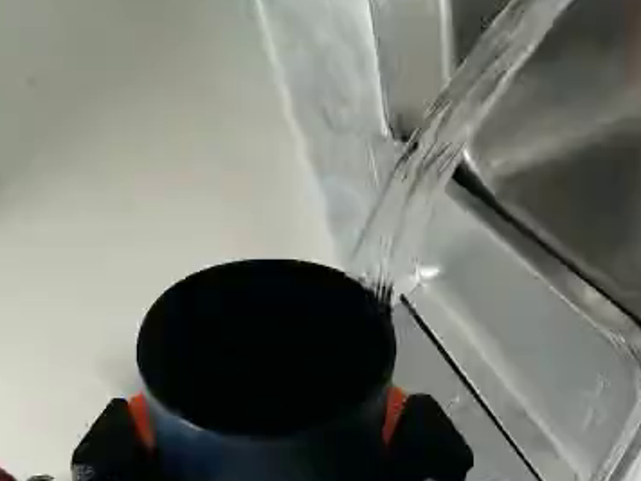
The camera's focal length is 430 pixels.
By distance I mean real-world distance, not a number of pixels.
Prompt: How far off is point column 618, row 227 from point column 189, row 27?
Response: 372mm or so.

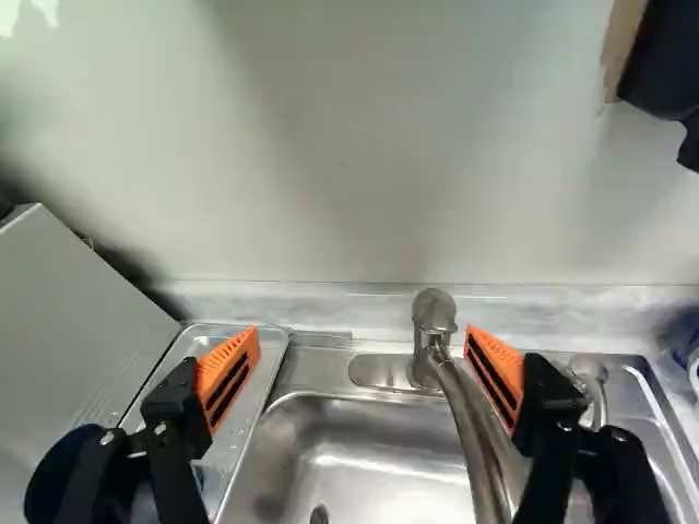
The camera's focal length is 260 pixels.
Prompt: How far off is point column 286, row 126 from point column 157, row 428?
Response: 276mm or so.

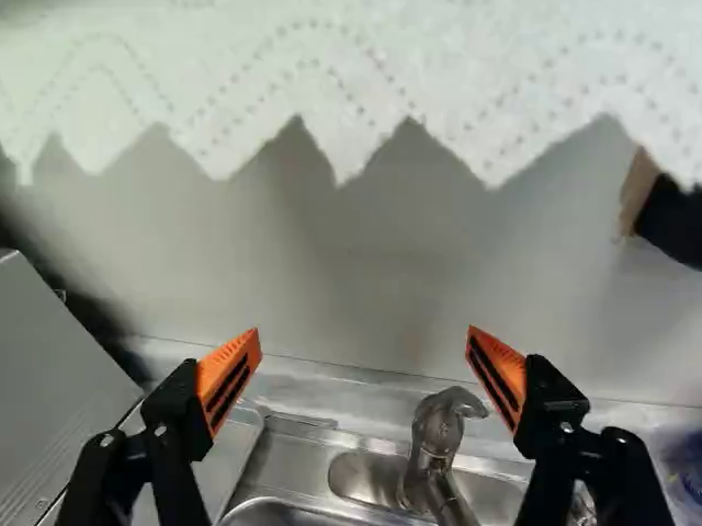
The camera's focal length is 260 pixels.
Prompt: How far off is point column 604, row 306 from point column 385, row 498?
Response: 349mm or so.

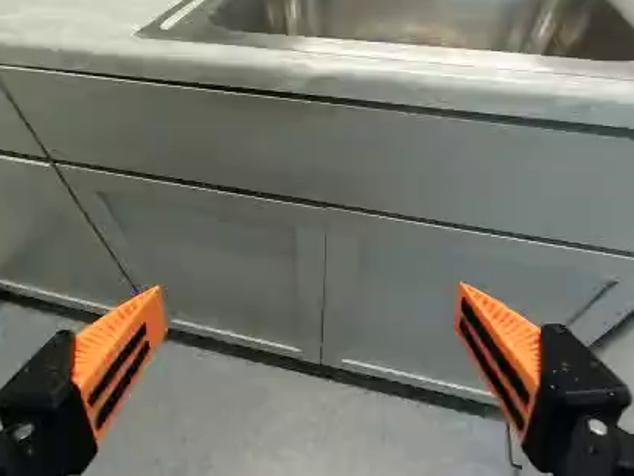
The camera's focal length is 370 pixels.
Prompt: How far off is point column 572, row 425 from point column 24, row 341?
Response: 1372mm or so.

